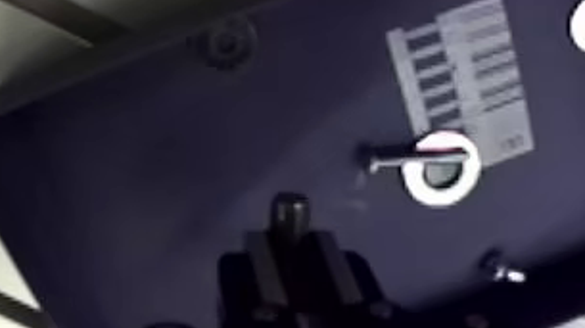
the spot at pixel (313,58) z-depth: 0.202 meters
camera-to-dark tray seen at (116,187) distance: 0.211 meters
camera distance difference the white striped label seen at (457,71) vs the grey bolt seen at (286,215): 0.033 meters
depth at the spot at pixel (562,60): 0.211 meters
est. distance the white striped label seen at (457,71) to the spot at pixel (313,58): 0.042 meters
the spot at pixel (110,35) camera range: 0.202 meters
camera range to the spot at pixel (555,81): 0.213 meters
